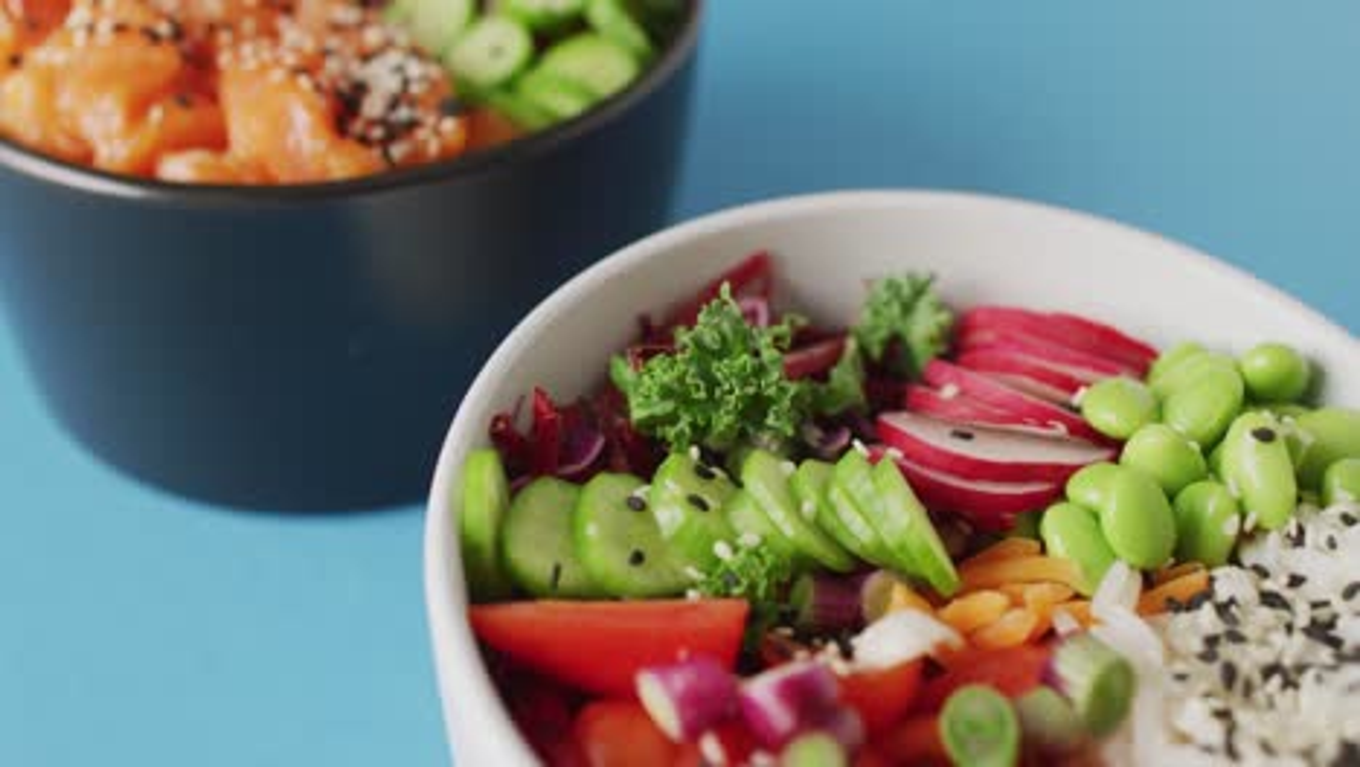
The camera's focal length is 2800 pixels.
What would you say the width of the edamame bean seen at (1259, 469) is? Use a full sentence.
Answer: For the edamame bean seen at (1259, 469), the width is 1.0 cm.
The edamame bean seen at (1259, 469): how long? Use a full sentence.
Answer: Taking its longest dimension, the edamame bean seen at (1259, 469) measures about 1.6 cm.
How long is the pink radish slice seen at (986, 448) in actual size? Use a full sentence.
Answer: The object referred to as the pink radish slice seen at (986, 448) is roughly 3.3 cm long.
